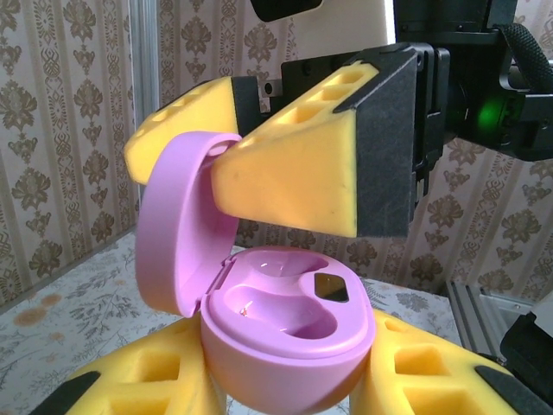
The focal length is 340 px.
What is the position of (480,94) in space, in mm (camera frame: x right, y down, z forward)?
(116, -65, 191)

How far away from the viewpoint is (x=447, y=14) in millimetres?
172

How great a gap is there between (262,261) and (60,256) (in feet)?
2.28

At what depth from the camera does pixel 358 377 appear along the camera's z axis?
72 mm

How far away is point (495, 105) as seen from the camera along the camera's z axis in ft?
0.62

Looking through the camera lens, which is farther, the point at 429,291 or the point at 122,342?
the point at 429,291

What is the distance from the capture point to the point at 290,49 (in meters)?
0.65

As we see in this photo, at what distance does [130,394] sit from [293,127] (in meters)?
0.07

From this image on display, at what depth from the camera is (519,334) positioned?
40.2cm

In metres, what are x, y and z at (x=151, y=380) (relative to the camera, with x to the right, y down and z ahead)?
(-0.029, 0.039, 0.075)

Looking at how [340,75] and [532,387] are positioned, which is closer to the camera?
[340,75]

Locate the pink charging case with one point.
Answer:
(289, 332)

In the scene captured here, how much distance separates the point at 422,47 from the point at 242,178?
0.257 ft

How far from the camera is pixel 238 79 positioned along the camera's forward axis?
0.518 feet

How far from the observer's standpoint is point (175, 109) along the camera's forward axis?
147 mm

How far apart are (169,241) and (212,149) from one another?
29 mm

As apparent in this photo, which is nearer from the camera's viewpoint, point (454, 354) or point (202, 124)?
point (454, 354)

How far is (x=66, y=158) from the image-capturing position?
61.2 centimetres
